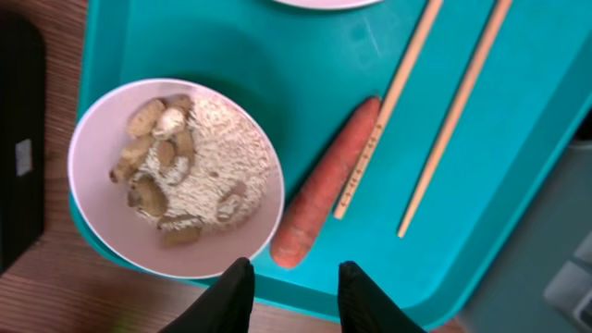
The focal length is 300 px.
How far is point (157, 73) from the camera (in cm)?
19.1
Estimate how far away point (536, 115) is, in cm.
20.0
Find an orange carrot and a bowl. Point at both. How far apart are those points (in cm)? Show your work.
Orange carrot: pixel (305, 216), depth ≈ 19.6 cm
Bowl: pixel (198, 260), depth ≈ 19.3 cm
Offset in the image plane ≈ 7.5 cm
Depth offset = 19.6 - 19.3 = 0.3 cm
Distance = √(offset in the image plane² + depth offset²) = √(7.5² + 0.3²) = 7.5 cm
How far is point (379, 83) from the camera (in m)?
0.192
